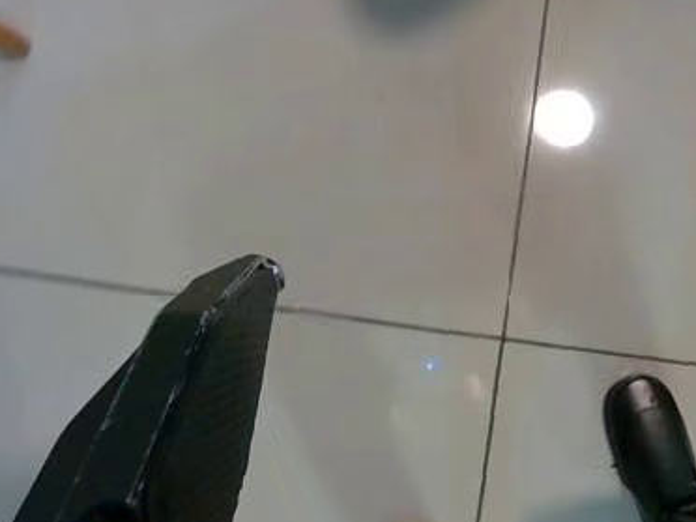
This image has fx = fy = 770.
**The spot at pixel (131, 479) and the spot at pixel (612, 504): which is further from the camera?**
The spot at pixel (612, 504)

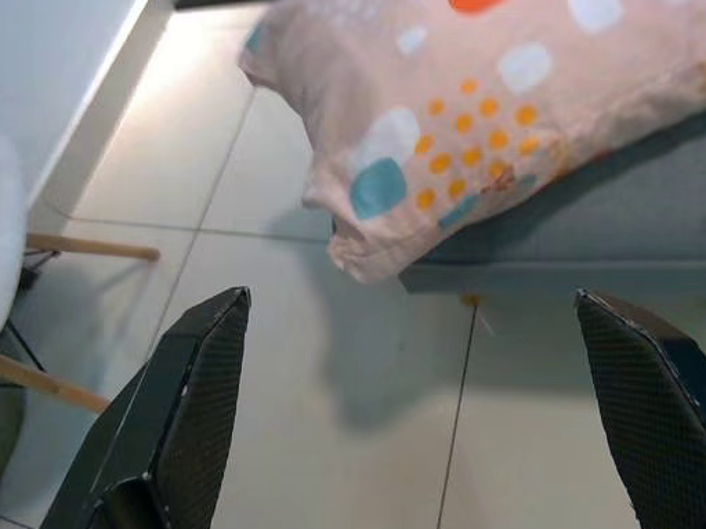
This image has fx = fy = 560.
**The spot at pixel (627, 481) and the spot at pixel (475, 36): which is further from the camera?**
The spot at pixel (475, 36)

